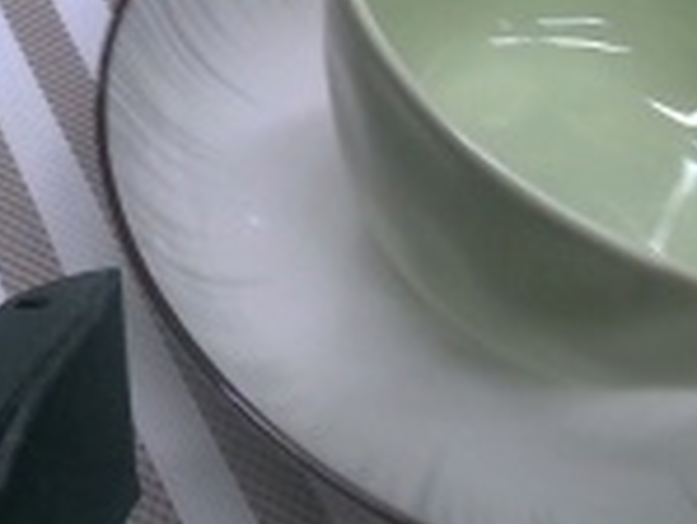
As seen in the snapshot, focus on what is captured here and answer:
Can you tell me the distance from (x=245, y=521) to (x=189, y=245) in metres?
0.051

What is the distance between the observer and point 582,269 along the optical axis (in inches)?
5.16

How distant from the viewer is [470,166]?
127 millimetres

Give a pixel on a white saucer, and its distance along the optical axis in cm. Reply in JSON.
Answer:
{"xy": [297, 273], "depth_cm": 20.1}

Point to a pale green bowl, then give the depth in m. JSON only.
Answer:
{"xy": [680, 63], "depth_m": 0.217}

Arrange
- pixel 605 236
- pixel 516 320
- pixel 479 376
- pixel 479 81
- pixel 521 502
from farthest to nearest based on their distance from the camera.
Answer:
1. pixel 479 81
2. pixel 479 376
3. pixel 521 502
4. pixel 516 320
5. pixel 605 236

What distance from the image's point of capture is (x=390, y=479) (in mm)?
173

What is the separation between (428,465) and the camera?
18.0 cm

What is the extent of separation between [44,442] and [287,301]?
120 mm

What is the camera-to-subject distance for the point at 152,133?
186mm

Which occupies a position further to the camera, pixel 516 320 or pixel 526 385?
pixel 526 385

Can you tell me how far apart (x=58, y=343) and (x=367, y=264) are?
0.407 feet

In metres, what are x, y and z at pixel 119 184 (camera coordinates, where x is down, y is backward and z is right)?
(-0.012, -0.165, -0.037)

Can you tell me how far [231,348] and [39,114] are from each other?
0.070 metres

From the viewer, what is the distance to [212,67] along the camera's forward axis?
21.0 cm

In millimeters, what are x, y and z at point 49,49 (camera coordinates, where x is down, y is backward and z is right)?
(-47, -223, -66)

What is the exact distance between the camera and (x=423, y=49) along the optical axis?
20.4cm

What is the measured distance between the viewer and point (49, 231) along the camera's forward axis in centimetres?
19.5
